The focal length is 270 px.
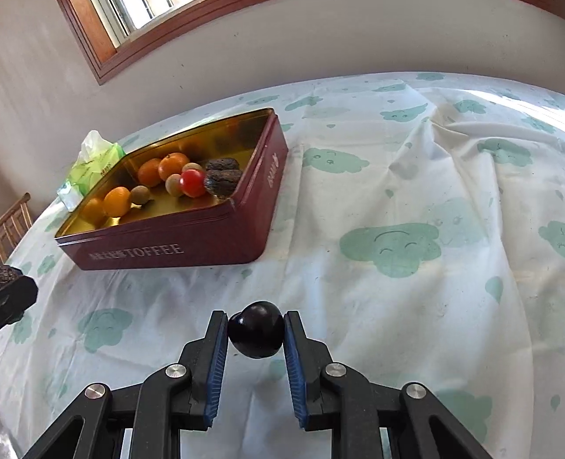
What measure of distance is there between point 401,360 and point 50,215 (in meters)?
0.69

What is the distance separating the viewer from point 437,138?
0.22m

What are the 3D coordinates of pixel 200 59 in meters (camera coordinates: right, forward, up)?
(-0.216, 0.628, 0.487)

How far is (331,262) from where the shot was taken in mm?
164

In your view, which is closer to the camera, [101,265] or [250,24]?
[101,265]

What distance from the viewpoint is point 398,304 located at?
0.437 ft

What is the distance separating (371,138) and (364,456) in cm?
28.6

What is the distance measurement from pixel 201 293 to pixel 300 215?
9.3 centimetres

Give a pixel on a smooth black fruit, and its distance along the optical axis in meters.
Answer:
[255,335], 0.105 meters

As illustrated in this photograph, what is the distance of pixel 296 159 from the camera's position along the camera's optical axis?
271 mm

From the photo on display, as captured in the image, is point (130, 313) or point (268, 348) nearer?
point (268, 348)

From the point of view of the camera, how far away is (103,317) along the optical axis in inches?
7.19

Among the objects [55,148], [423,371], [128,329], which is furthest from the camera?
[55,148]

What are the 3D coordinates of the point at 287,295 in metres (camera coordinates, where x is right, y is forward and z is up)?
(0.004, 0.157, -0.039)

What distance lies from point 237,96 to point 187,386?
0.61 meters

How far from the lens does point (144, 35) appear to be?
574 mm

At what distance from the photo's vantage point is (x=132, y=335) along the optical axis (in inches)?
6.39

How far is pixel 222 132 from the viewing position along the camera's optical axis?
0.30 metres
